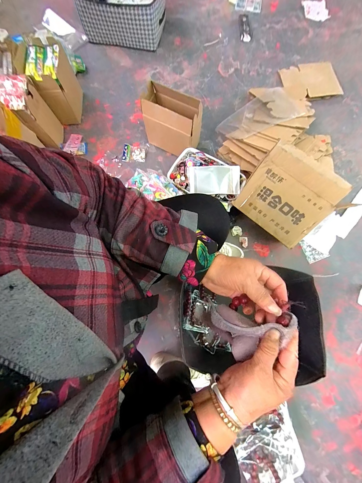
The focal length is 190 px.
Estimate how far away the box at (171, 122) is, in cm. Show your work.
Edges: (172, 88), (172, 154)
Physical span ≈ 28.4 cm
Span in pixels = 154 − 88 = 66 px
Distance from the camera = focal length × physical span / span in pixels = 190 × 28.4 / 66 = 81.8 cm
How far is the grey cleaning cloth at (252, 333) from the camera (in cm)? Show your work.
Edges: (210, 318), (297, 329)
Physical span ≈ 13.2 cm
Span in pixels = √((297 − 210)² + (329 − 318)²) = 88 px
Distance from the camera = focal length × physical span / span in pixels = 190 × 13.2 / 88 = 28.5 cm
